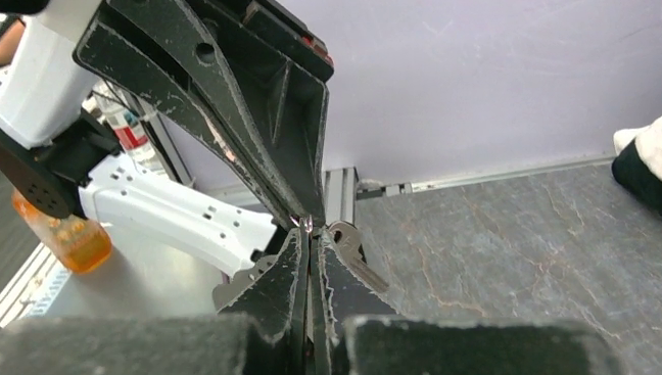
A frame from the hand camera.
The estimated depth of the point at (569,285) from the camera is 48.4 cm.
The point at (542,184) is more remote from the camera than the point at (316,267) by 50.6 cm.
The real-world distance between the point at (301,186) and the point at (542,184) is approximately 53.2 cm.
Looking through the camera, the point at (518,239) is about 55.0 cm away.
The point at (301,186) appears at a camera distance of 17.5 cm.
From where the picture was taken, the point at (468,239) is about 56.9 cm away.
